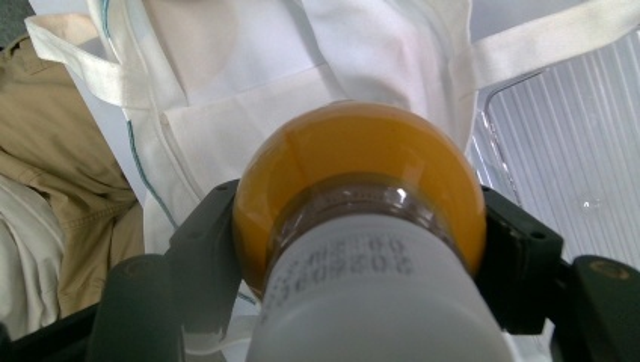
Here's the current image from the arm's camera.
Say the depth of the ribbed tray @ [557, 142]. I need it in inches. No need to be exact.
Relative to the camera, the ribbed tray @ [557, 142] sits at a depth of 10 in.

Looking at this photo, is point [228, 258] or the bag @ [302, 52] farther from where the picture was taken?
Between point [228, 258] and the bag @ [302, 52], the greater distance from the camera belongs to the bag @ [302, 52].

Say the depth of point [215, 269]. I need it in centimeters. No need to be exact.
Point [215, 269] sits 8 cm from the camera.

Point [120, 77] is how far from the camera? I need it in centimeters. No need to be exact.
The depth of point [120, 77] is 18 cm.

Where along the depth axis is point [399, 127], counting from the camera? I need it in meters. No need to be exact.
Point [399, 127] appears at a camera distance of 0.08 m.

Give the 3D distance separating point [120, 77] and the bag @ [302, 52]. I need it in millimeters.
The distance of point [120, 77] from the bag @ [302, 52] is about 129 mm.

